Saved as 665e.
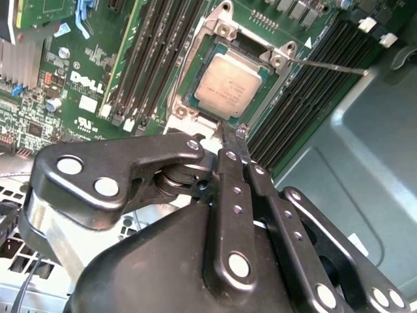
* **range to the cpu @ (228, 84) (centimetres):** 19.7
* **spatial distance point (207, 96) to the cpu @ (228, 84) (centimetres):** 1.9
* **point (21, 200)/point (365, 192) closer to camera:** point (365, 192)
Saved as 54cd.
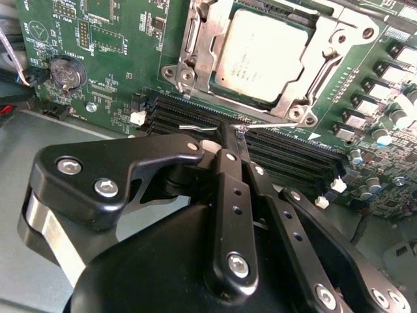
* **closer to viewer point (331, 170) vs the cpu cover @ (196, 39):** cpu cover @ (196, 39)
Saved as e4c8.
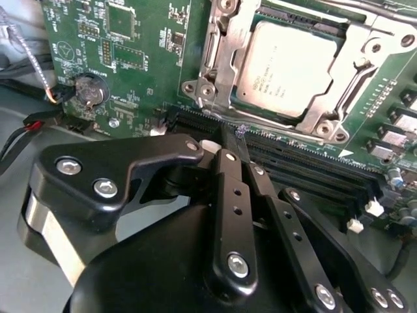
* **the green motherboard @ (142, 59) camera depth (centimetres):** 15.3
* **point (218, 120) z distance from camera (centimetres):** 16.6
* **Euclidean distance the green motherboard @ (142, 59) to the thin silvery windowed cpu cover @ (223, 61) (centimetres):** 5.1
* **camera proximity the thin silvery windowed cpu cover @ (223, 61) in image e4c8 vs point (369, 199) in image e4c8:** thin silvery windowed cpu cover @ (223, 61) in image e4c8
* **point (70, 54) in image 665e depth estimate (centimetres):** 19.1
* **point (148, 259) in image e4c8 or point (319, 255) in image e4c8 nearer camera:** point (148, 259) in image e4c8
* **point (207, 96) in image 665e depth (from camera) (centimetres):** 20.3
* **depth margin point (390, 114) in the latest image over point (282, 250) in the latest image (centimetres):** 5.7
